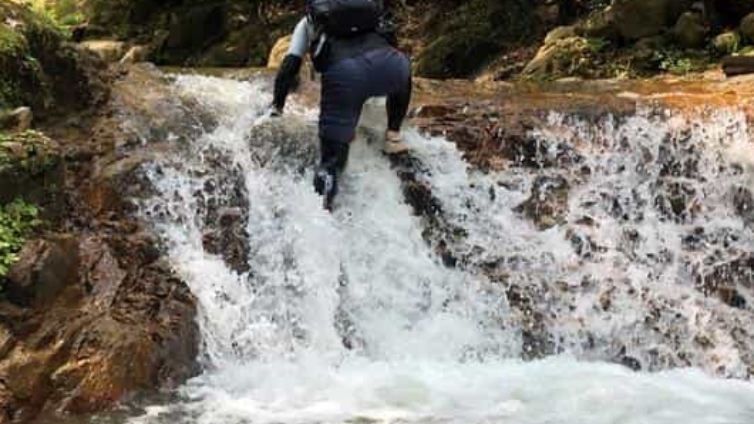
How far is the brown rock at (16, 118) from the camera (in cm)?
599.6
